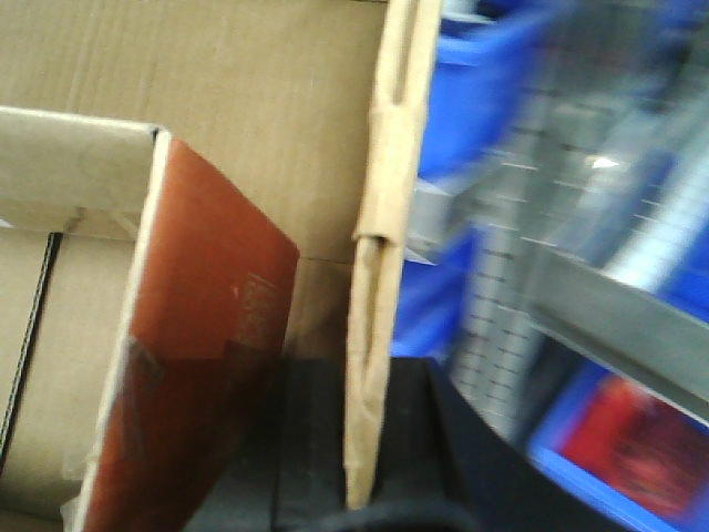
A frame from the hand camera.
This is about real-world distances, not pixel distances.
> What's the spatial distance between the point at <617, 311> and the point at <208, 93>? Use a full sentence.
distance from the point at <617, 311> to the point at <208, 93> is roughly 14 inches
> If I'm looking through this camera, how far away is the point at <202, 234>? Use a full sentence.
The distance between the lens and the point at <202, 234> is 5 inches.
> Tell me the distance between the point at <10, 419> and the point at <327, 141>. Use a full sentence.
The real-world distance between the point at <10, 419> and the point at <327, 141> is approximately 8 inches.
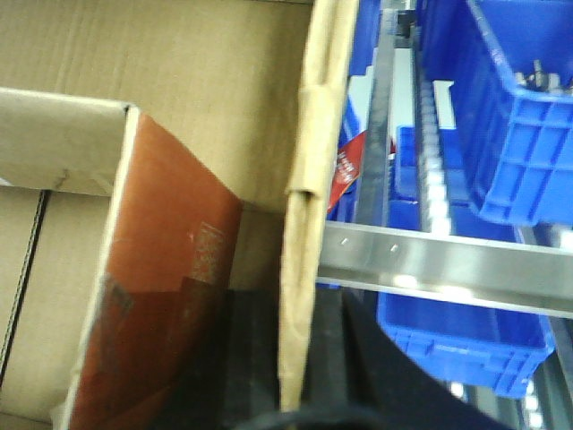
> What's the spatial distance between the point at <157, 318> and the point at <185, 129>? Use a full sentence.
distance from the point at <157, 318> to the point at <185, 129> is roughly 8 inches
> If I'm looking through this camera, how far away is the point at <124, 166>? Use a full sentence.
The distance between the lens and the point at <124, 166> is 4 inches.
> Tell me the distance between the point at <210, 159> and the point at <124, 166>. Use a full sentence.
The real-world distance between the point at <210, 159> and the point at <124, 166> is approximately 8 inches.
